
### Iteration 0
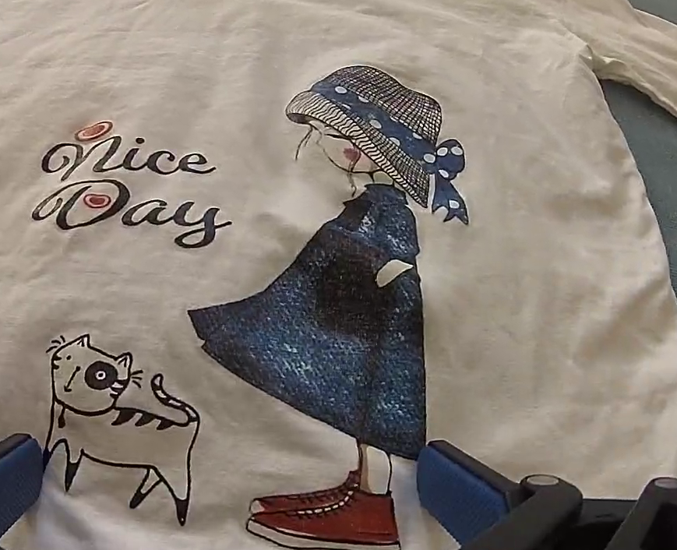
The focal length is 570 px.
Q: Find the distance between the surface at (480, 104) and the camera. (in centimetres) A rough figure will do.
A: about 24 cm

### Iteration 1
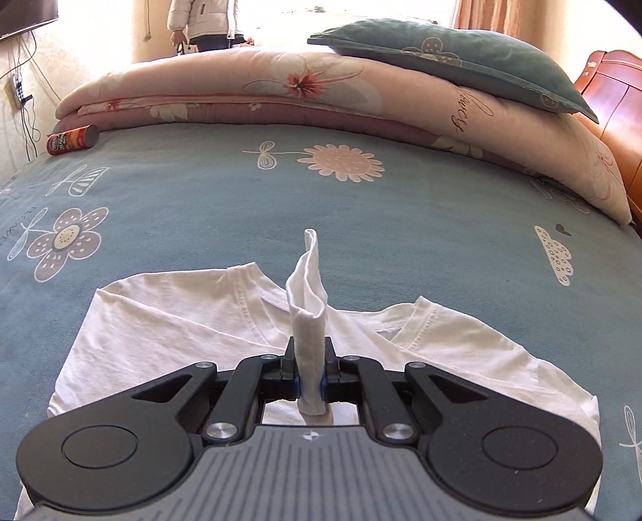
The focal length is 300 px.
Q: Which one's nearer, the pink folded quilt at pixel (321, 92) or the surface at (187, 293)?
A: the surface at (187, 293)

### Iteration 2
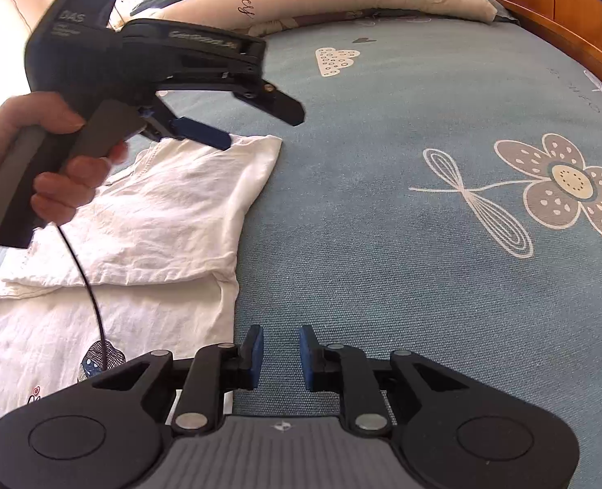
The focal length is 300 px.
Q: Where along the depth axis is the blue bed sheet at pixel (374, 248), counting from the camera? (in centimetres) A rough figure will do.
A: about 20 cm
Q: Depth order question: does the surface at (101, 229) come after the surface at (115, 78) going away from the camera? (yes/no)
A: yes
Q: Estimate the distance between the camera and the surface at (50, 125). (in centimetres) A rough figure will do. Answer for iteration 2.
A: about 10 cm

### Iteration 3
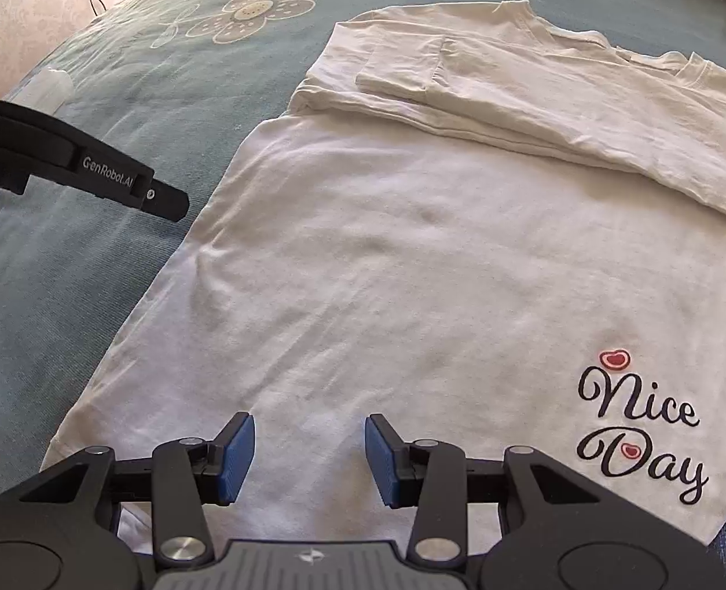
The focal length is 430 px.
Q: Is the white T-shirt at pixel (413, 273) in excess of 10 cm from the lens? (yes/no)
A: yes
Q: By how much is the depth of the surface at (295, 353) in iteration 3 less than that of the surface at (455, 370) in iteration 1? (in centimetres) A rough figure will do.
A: 3 cm
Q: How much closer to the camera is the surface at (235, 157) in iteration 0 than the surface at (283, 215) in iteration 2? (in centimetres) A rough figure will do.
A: 4 cm
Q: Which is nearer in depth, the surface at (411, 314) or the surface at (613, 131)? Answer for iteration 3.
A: the surface at (411, 314)
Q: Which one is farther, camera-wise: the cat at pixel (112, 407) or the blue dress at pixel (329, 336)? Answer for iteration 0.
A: the blue dress
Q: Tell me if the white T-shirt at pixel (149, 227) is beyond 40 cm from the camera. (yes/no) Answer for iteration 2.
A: no
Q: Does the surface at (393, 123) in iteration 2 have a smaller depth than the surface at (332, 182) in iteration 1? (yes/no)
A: yes
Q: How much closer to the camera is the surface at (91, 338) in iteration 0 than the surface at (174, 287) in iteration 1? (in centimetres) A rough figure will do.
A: 13 cm
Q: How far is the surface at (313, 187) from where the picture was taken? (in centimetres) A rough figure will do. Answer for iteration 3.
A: about 24 cm
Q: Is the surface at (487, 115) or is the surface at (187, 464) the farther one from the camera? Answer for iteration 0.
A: the surface at (487, 115)
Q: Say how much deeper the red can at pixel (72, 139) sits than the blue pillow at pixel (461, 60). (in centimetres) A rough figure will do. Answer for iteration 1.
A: about 10 cm
